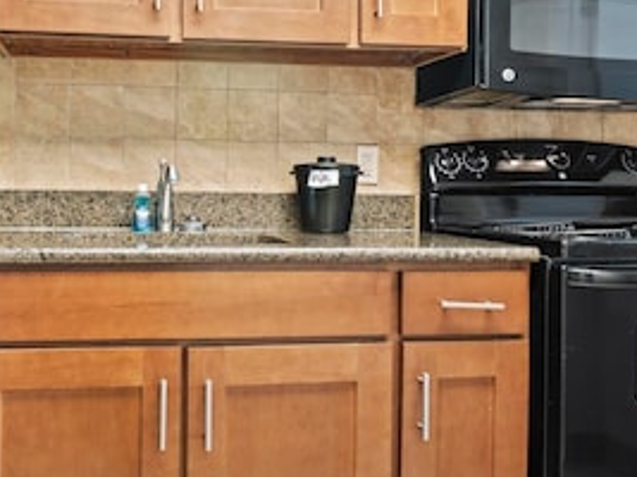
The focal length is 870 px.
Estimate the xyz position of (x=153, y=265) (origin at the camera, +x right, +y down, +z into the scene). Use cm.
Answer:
(-32, 5, 164)

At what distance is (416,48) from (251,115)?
0.47 metres

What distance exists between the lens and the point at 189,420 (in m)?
1.68

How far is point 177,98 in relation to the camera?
227 cm

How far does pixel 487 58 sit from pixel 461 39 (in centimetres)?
8

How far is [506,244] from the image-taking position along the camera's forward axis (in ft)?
6.39

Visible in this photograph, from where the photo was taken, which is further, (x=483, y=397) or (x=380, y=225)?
(x=380, y=225)

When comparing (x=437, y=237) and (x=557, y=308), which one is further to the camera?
(x=437, y=237)

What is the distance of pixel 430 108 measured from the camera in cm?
245

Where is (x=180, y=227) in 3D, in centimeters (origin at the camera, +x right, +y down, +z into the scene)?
(-36, -3, 224)

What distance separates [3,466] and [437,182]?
1350mm

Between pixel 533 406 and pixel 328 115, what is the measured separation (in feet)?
3.07

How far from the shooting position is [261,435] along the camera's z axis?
5.64ft

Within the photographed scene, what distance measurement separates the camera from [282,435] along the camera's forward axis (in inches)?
68.1

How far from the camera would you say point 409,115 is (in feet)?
8.01

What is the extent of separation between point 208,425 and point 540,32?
4.02ft

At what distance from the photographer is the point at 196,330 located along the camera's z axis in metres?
1.66

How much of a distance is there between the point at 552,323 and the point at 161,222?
96cm

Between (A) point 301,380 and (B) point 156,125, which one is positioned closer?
(A) point 301,380

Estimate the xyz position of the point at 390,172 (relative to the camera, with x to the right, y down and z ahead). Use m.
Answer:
(0.19, -0.18, 2.43)

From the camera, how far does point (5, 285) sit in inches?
61.5
